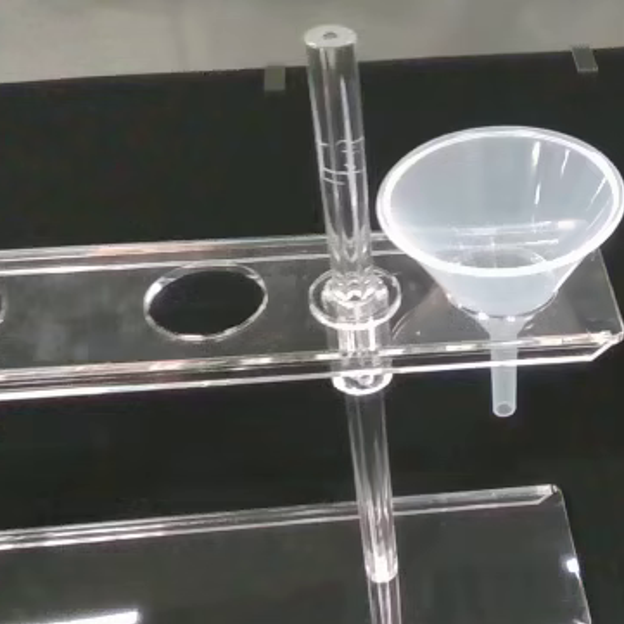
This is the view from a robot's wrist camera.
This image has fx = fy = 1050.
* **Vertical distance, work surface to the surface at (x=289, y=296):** 18.2 centimetres
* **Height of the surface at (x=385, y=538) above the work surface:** 4.2 centimetres
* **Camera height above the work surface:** 43.7 centimetres
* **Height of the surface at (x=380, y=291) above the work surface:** 18.5 centimetres
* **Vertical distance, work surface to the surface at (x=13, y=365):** 18.2 centimetres
